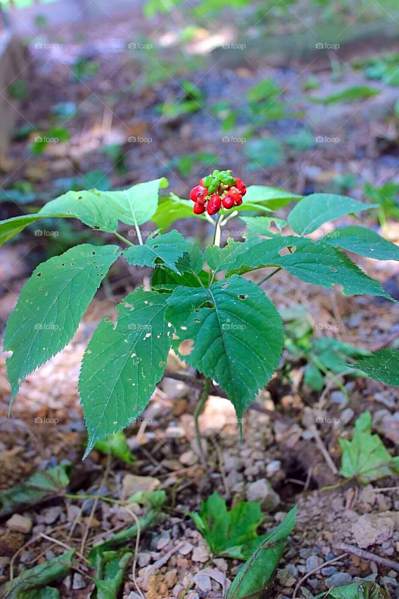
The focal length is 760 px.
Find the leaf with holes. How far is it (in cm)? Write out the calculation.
Pixel: (304, 263)
Edge pixels: (237, 248), (390, 297)
Apparent span = √((390 - 237)² + (297 - 248)²) = 161 px
Actual span ≈ 9.6 cm
Distance = focal length × actual span / apparent span = 760 × 9.6 / 161 = 45.3 cm
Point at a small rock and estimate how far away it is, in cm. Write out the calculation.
Pixel: (137, 485)
Edge pixels: (122, 486), (160, 481)
Apparent span = √((160 - 122)² + (486 - 481)²) = 38 px
Actual span ≈ 2.9 cm
Distance = focal length × actual span / apparent span = 760 × 2.9 / 38 = 58.0 cm
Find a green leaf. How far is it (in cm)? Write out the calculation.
Pixel: (123, 364)
Edge pixels: (85, 456), (152, 291)
Apparent span = √((152 - 85)² + (456 - 291)²) = 178 px
Actual span ≈ 10.3 cm
Distance = focal length × actual span / apparent span = 760 × 10.3 / 178 = 44.0 cm
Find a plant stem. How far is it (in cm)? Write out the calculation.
Pixel: (197, 414)
Edge pixels: (203, 463), (205, 378)
Apparent span = √((205 - 203)² + (463 - 378)²) = 85 px
Actual span ≈ 6.2 cm
Distance = focal length × actual span / apparent span = 760 × 6.2 / 85 = 55.4 cm
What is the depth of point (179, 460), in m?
0.605
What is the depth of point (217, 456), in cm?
60.3
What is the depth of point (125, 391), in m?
0.433
